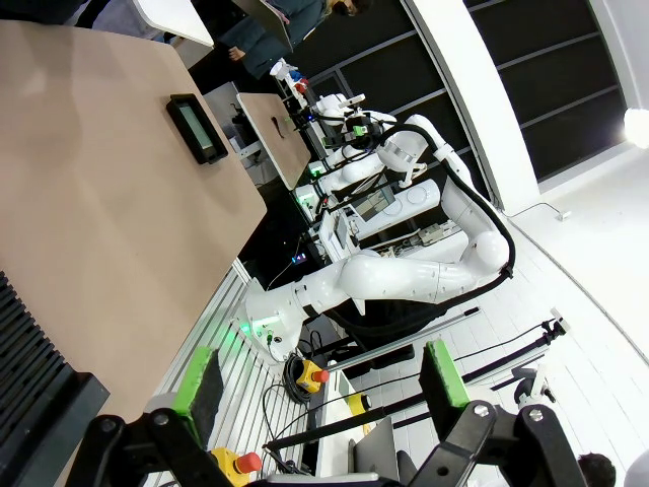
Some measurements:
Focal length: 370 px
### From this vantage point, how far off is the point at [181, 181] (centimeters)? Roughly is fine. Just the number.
69

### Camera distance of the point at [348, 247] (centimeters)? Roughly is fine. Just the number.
258

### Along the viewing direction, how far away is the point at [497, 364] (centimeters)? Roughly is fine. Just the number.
61

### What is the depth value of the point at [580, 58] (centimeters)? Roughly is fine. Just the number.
372

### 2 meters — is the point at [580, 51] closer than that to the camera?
no

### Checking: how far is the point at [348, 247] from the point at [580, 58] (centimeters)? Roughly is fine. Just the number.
446

